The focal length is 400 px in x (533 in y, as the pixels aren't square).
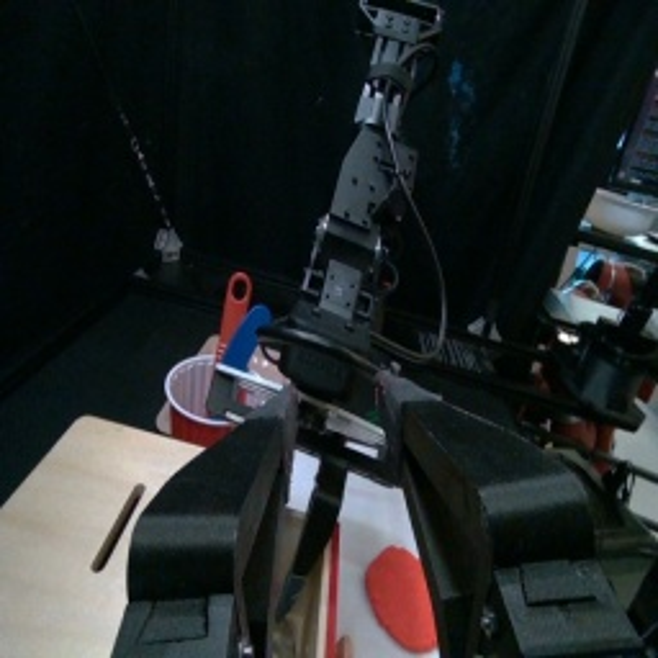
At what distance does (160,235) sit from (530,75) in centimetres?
78.9

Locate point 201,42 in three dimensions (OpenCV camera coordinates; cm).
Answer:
(-25.7, -43.3, 78.6)

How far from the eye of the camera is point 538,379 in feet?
2.73

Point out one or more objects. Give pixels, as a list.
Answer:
- red knife (235,299)

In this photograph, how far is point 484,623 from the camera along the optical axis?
75 millimetres

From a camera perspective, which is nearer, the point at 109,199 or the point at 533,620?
the point at 533,620

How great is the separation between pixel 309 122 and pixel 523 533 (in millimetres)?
847

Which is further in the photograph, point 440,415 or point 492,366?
point 492,366

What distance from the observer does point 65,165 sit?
55.8cm

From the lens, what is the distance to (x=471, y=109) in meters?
0.81

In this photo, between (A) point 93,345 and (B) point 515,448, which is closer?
(B) point 515,448

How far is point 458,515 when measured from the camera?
8.4 centimetres

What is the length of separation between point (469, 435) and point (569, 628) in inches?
1.36

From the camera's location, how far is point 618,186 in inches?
38.62

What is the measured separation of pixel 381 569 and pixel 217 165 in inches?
28.16

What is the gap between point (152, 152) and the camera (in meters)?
0.77

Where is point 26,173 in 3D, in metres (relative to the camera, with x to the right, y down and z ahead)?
(-0.381, -0.151, 0.497)

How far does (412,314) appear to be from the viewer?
873 millimetres
